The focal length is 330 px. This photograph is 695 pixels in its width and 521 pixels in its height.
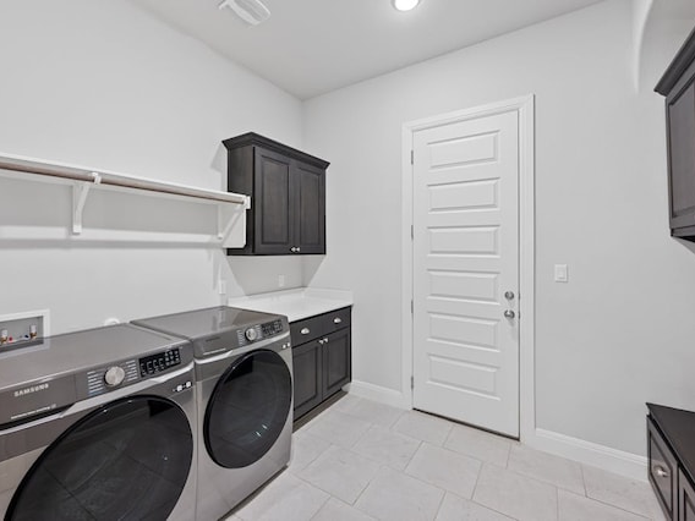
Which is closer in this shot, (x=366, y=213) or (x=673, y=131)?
(x=673, y=131)

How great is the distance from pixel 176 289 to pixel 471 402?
2.31 metres

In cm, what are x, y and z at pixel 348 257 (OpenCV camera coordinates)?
(0, -3, 315)

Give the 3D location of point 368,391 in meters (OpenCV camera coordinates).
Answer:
(0.18, 1.19, 3.04)

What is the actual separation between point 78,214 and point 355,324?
2.24 m

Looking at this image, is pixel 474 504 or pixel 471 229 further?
pixel 471 229

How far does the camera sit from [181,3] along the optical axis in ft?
6.55

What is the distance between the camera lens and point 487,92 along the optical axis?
2487 mm

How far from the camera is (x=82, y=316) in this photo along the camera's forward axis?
173 cm

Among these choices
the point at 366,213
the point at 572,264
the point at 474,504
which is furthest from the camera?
the point at 366,213

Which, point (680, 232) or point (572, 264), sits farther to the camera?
point (572, 264)

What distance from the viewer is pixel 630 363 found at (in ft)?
6.87

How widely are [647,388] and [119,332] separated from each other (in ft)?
9.80

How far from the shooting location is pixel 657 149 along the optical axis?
79.3 inches

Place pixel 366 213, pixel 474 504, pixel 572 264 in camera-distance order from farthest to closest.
1. pixel 366 213
2. pixel 572 264
3. pixel 474 504

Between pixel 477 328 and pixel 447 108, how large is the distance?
171 centimetres

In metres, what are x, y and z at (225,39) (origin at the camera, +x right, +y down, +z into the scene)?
(-0.89, -1.60, 2.37)

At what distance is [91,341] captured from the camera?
1482 millimetres

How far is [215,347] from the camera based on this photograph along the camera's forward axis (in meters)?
1.58

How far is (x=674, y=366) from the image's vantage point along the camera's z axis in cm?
199

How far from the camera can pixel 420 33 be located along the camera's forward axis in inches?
94.2

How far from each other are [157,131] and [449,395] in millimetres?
2856

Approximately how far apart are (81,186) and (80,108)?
471mm
